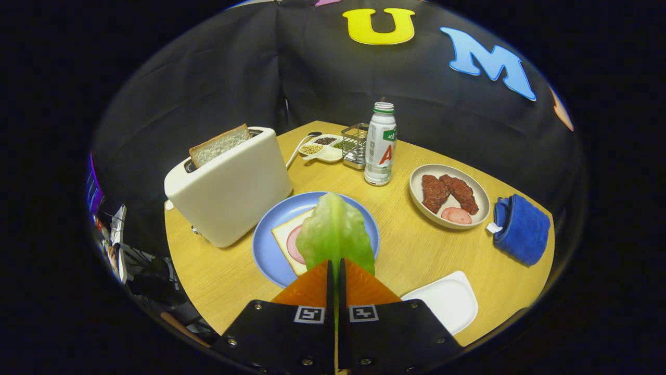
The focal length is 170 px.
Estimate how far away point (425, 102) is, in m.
0.46
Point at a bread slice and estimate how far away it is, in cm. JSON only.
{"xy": [283, 240], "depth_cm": 25.7}
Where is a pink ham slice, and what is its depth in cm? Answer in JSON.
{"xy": [457, 215], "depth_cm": 28.9}
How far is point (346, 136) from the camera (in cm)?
40.4
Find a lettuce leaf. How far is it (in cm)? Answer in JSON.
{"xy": [335, 232], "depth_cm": 14.8}
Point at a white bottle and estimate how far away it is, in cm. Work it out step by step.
Location: (380, 146)
Endpoints: (366, 142), (395, 145)
Size in pixels = sqrt((395 - 366)^2 + (145 - 142)^2) = 29 px
Real size ≈ 5.7 cm
Depth = focal length * real size / size in pixels = 170 * 5.7 / 29 = 33.4 cm
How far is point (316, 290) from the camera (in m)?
0.09
